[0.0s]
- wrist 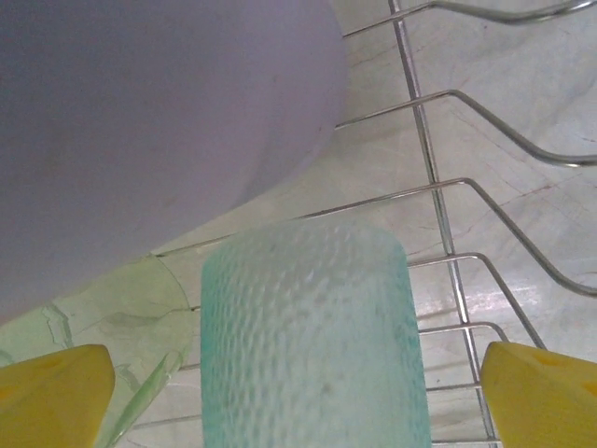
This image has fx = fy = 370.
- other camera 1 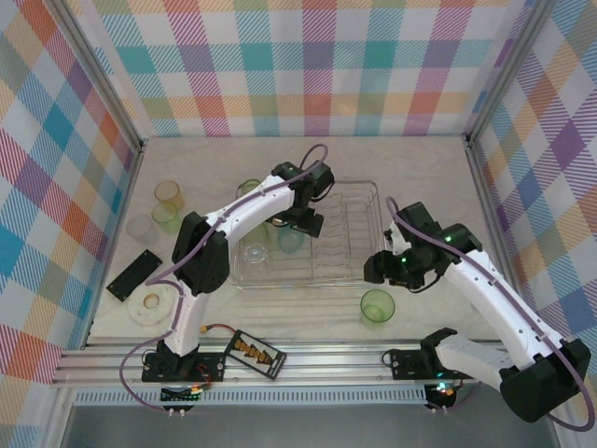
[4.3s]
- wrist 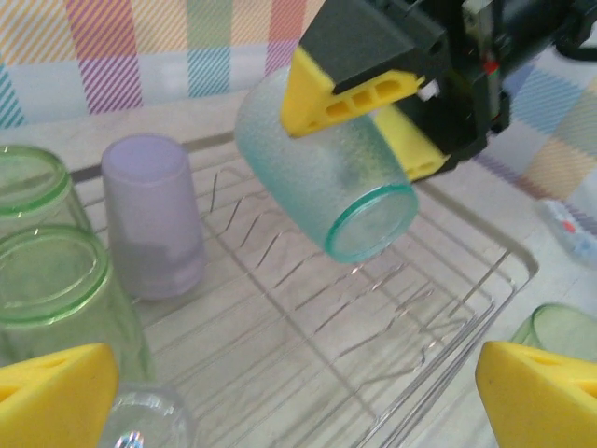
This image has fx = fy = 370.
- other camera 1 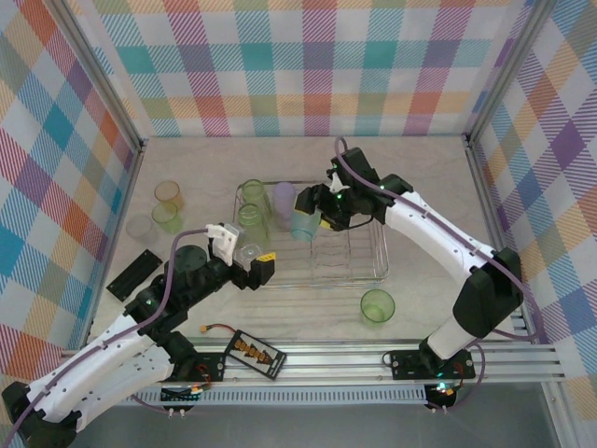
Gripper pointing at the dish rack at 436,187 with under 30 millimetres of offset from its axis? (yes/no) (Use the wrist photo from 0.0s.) no
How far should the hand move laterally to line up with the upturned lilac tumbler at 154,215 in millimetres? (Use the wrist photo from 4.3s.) 101 millimetres left
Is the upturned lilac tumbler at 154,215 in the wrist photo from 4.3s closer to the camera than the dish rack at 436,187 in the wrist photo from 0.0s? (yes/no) no
